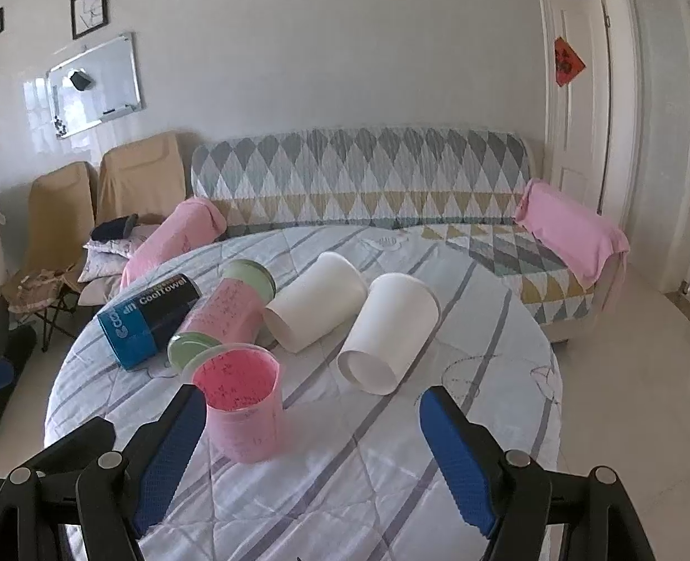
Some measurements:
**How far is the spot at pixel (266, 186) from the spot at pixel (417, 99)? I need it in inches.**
32.1 in

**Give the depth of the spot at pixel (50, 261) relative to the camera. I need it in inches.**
54.3 in

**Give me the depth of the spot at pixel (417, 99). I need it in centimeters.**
143.9 cm

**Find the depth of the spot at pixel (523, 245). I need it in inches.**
49.8 in

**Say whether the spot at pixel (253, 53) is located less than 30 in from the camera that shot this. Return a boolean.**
false

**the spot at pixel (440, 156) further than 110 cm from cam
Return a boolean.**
true

